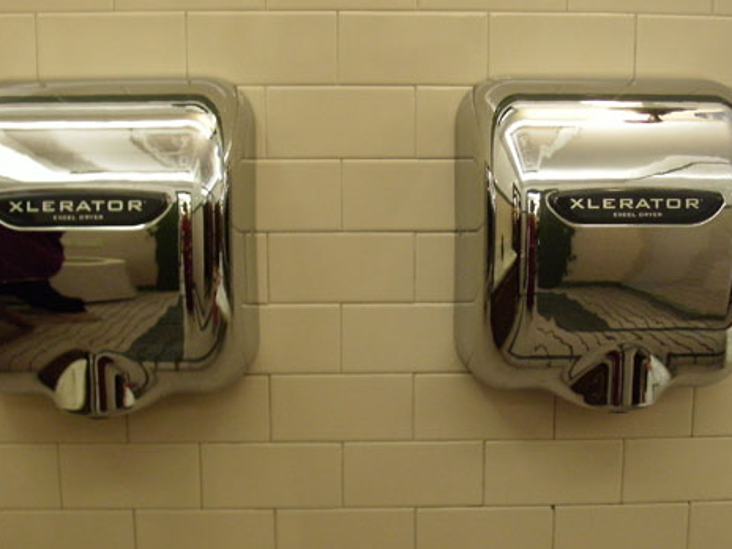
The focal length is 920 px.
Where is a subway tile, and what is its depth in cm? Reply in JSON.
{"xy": [112, 44], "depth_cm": 97.3}
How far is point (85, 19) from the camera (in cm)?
96.9
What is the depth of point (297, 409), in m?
1.009
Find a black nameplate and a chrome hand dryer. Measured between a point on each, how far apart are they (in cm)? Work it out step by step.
Black nameplate: pixel (76, 209), depth ≈ 84.7 cm
Chrome hand dryer: pixel (608, 239), depth ≈ 86.2 cm
Offset across the image ≈ 49.6 cm
Depth offset = 86.2 − 84.7 = 1.5 cm
Straight-line distance = √(offset across the image² + depth offset²) = √(49.6² + 1.5²) = 49.6 cm
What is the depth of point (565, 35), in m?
0.977
